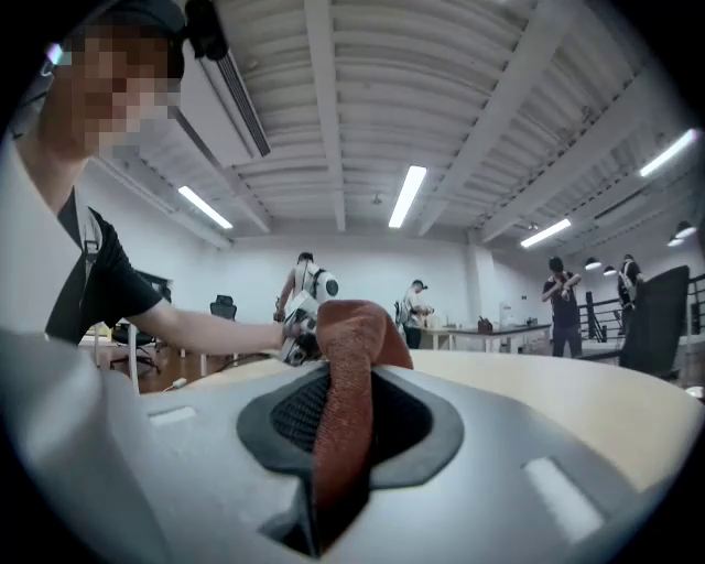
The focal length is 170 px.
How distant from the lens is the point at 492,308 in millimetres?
3043

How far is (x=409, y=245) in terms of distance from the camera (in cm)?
364.2

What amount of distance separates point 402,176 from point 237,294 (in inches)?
169.53

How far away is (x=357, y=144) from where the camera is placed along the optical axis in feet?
6.07

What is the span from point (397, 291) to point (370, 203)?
74.42 inches

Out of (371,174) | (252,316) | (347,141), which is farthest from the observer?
(252,316)

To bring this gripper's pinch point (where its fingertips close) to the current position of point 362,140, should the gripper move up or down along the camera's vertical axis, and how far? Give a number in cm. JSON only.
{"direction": "up", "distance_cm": 191.3}

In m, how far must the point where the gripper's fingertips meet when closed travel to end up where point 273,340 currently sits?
0.34

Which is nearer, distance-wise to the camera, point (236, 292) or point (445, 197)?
point (445, 197)

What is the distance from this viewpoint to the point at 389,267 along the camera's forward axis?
11.688ft

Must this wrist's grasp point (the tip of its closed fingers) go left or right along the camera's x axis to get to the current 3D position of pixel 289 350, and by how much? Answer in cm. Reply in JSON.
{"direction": "left", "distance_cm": 12.1}

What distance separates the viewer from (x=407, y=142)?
174.6cm

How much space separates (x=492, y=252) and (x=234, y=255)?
674.3cm

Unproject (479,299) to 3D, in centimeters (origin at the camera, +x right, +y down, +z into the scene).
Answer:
(275.2, 36.3, 313.0)

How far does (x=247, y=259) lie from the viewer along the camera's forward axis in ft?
12.16

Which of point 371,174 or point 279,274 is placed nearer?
point 371,174

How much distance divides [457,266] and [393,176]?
252.5cm

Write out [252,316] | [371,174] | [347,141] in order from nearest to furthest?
[347,141], [371,174], [252,316]

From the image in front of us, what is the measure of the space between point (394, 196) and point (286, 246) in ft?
8.59

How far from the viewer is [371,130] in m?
1.63

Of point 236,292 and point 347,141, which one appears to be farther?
point 236,292

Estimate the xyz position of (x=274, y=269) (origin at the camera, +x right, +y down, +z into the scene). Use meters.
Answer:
(-1.846, -0.307, 3.637)

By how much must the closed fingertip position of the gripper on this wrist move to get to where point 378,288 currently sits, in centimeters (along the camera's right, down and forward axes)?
(51.8, 6.4, 337.7)

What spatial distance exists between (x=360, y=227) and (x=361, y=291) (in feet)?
4.84

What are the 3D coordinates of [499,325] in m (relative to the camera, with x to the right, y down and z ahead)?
(1.815, 0.537, 1.649)

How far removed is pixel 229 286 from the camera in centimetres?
358.9

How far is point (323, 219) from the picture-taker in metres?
3.77
